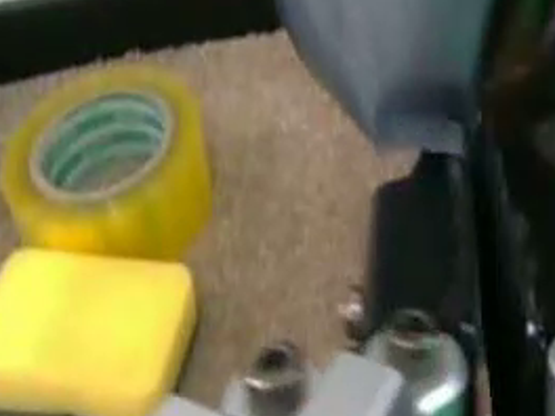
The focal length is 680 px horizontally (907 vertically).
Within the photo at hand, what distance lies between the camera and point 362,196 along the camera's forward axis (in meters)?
0.459

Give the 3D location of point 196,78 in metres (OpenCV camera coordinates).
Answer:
(-0.060, -0.077, 0.559)

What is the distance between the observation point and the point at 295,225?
1.486 ft

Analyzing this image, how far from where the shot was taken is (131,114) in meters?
0.492

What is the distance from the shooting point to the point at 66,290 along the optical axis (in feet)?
1.308

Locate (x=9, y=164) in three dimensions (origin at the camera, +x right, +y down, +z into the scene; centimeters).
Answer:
(-15.9, -2.0, 45.3)

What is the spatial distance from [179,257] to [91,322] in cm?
7.6

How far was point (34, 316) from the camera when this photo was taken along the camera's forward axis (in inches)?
15.44

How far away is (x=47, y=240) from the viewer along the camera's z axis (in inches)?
16.72

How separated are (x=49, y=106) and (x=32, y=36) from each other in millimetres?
108

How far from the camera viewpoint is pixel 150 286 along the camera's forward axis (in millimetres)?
390

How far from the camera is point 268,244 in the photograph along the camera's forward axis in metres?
0.448

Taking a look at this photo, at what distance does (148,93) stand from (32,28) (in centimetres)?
13.9

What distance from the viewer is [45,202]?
16.88 inches

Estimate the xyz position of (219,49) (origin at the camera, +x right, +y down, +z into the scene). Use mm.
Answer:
(-44, -98, 577)
